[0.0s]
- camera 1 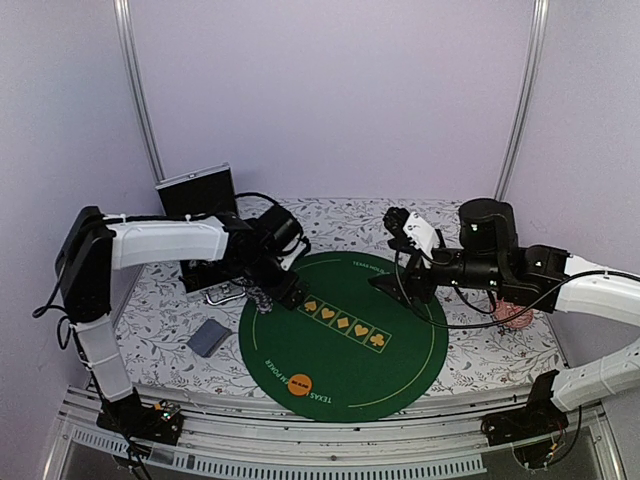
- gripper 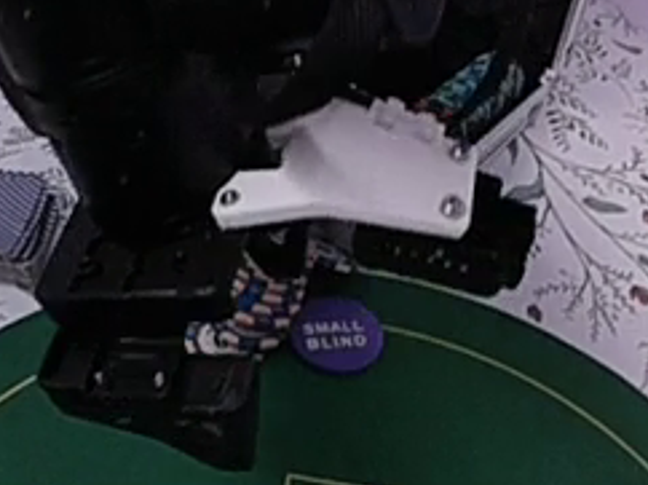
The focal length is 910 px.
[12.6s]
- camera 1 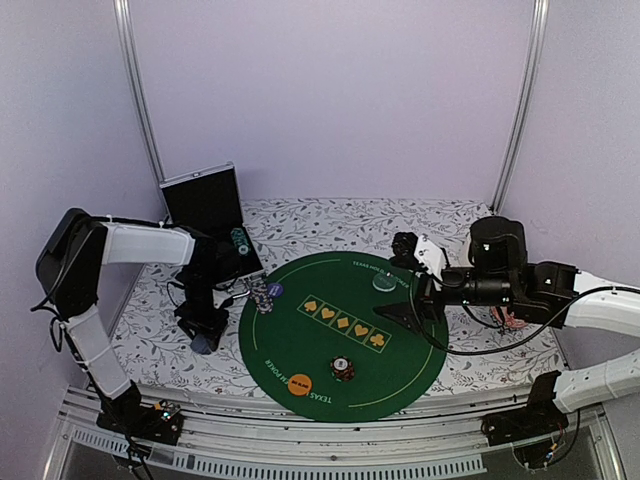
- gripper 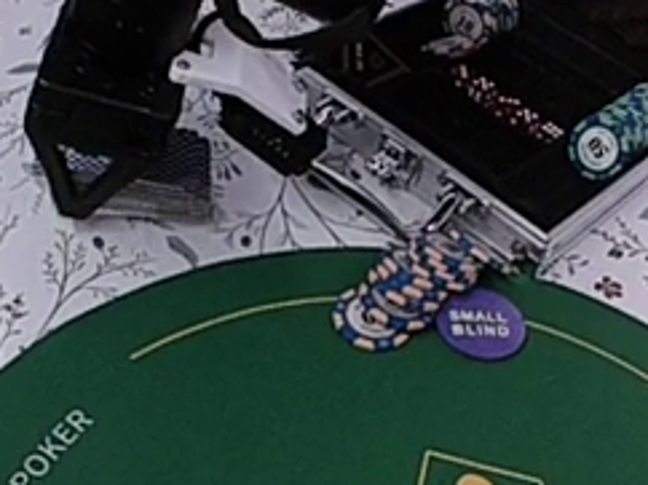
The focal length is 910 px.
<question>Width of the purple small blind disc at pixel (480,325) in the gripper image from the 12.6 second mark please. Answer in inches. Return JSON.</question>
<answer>{"value_in": 1.7}</answer>
